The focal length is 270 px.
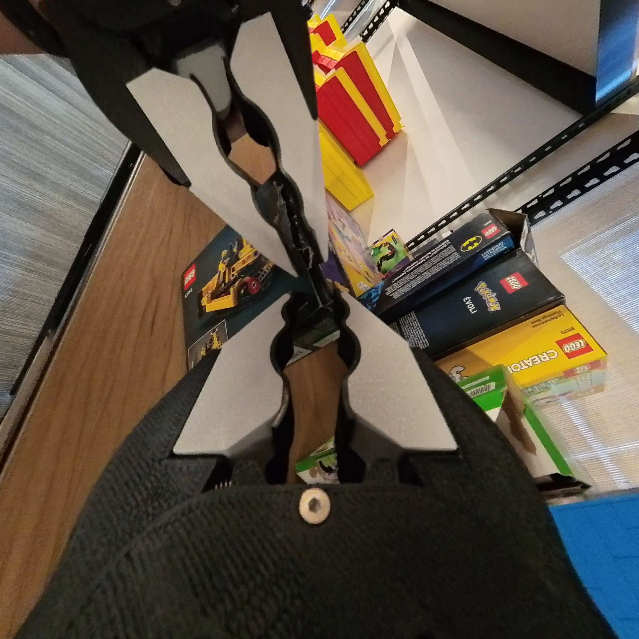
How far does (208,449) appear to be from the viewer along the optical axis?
0.210 ft

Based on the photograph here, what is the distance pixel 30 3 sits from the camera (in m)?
0.135

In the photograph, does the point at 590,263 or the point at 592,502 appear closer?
the point at 592,502

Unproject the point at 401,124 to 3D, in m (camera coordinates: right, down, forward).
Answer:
(0.288, -0.680, 0.937)

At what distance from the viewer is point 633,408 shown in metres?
0.416

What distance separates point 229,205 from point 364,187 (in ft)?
2.956

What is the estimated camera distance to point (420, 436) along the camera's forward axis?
6.6 centimetres

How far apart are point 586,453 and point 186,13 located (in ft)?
2.220

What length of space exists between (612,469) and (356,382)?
0.591 metres

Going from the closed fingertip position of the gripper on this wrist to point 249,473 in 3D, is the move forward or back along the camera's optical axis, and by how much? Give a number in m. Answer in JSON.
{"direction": "back", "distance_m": 0.095}

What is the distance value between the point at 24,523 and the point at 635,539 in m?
0.255

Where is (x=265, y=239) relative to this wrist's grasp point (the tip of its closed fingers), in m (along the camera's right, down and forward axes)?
(-0.025, -0.026, -0.022)

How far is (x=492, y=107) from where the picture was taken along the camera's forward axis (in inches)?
28.87

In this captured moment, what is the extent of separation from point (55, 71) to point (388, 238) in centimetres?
286.5

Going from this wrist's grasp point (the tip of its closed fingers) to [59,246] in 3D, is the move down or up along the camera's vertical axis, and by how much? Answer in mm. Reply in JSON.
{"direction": "up", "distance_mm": 348}

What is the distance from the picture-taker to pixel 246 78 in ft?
0.365

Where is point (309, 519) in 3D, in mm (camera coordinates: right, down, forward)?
(-2, 38, 51)

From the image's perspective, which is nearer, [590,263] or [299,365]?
[299,365]

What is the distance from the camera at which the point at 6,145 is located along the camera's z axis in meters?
1.369

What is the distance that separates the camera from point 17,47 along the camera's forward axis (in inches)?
6.89

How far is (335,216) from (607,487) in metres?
0.595

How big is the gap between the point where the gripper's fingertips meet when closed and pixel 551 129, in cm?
80.7

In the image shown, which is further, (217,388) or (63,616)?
(217,388)

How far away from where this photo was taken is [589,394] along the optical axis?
36.6cm

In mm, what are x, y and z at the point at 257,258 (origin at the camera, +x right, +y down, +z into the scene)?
(-44, -43, 188)

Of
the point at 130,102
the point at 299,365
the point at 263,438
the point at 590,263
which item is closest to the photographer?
the point at 263,438

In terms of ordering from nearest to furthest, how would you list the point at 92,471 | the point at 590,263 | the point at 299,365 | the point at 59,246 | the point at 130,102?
the point at 130,102 → the point at 92,471 → the point at 299,365 → the point at 590,263 → the point at 59,246
